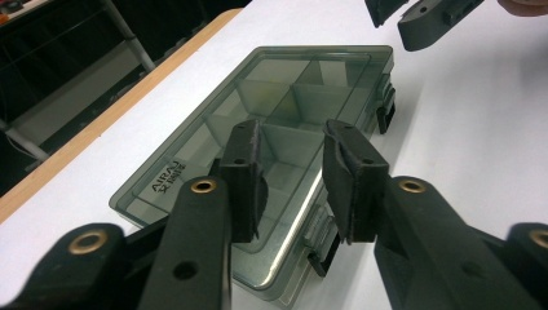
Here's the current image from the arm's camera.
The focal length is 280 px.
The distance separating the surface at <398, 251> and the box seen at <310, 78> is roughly 0.19 m.
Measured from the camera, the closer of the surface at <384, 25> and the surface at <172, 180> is the surface at <172, 180>.
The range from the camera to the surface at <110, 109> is 0.44 m.
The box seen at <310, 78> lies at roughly 0.24 m from the camera.
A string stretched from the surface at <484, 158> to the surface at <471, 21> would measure 0.19 m.
